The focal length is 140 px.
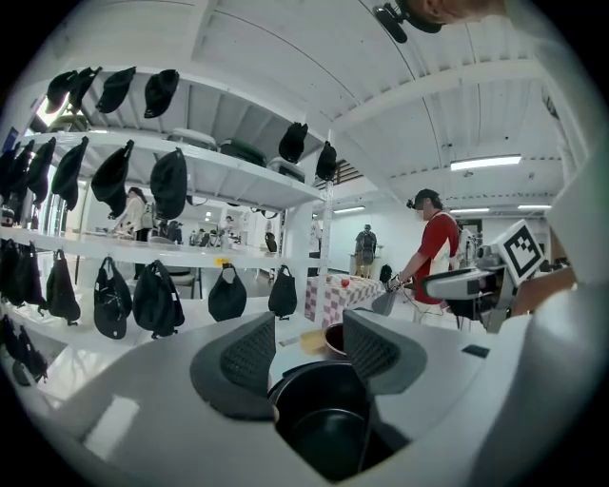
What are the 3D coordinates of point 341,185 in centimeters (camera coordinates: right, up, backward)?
(103.4, 170.6, -410.0)

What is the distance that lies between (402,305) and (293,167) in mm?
3356

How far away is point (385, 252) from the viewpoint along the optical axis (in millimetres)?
3918

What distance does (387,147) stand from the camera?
2.026 meters

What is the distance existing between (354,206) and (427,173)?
2.548 meters

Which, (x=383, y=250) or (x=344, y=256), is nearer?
(x=383, y=250)

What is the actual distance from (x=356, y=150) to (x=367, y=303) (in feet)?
7.701

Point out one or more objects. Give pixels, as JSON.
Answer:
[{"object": "cooker", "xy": [329, 418]}]

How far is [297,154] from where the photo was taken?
738 millimetres

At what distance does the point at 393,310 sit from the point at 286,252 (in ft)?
8.362

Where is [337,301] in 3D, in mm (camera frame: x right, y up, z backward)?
(259, -505, -1153)

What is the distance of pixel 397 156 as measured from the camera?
2185 millimetres

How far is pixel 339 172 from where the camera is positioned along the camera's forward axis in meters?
4.158

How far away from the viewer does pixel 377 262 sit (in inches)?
156.32

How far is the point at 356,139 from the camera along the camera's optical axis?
6.504 feet

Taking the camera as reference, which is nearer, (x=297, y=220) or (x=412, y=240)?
(x=297, y=220)

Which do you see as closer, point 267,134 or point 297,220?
point 267,134

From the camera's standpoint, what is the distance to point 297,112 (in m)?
1.342
